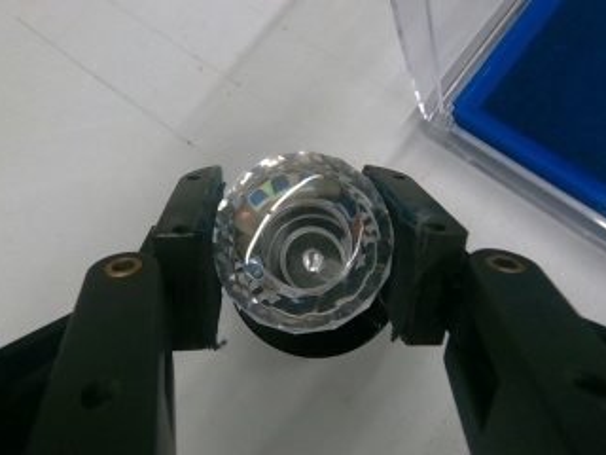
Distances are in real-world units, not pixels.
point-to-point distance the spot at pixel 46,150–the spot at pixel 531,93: 17.8 cm
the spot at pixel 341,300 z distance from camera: 9.0 cm
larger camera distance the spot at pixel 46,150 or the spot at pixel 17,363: The spot at pixel 46,150
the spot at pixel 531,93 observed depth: 13.8 cm
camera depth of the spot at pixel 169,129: 15.7 cm
